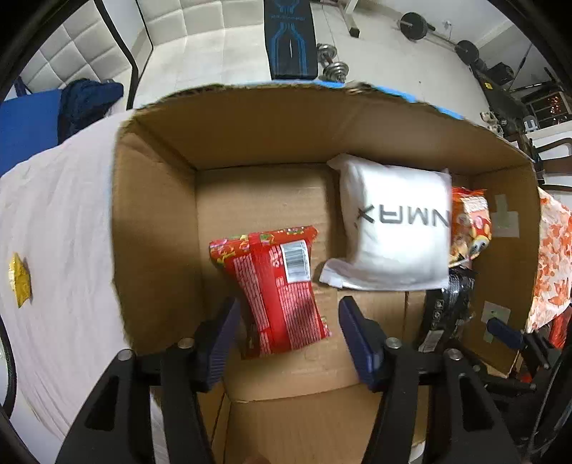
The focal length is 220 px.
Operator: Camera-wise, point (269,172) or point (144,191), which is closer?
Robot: The nearer one is point (144,191).
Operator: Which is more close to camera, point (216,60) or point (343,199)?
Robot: Point (343,199) is closer.
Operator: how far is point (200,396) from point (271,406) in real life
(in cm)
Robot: Somewhere around 9.2 cm.
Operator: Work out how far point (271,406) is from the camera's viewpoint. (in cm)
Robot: I'd estimate 18.1 cm.
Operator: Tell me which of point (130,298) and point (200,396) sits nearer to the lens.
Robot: The nearer one is point (130,298).
